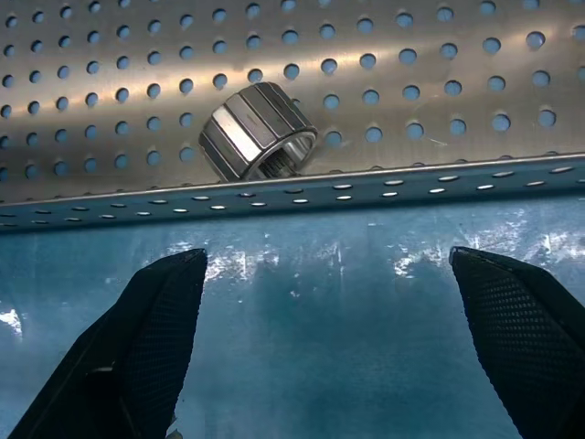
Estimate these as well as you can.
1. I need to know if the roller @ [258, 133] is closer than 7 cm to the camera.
No.
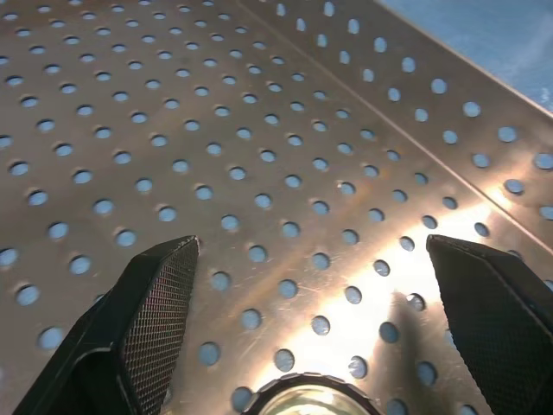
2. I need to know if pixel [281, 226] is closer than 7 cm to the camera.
No.
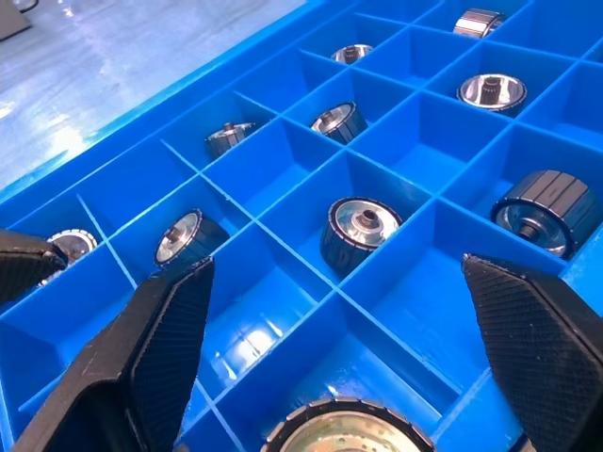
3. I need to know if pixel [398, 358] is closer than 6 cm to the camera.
No.
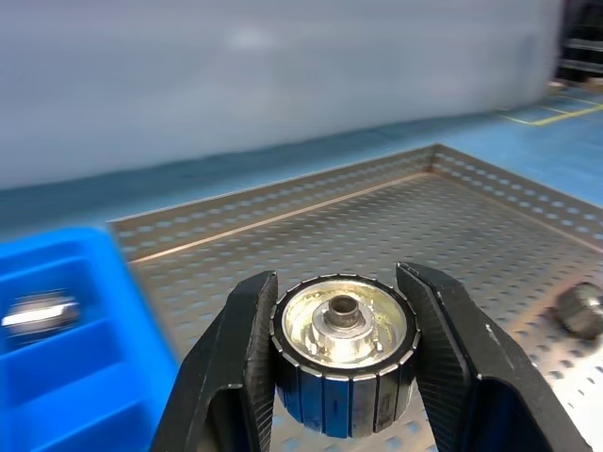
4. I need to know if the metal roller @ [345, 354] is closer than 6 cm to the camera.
No.
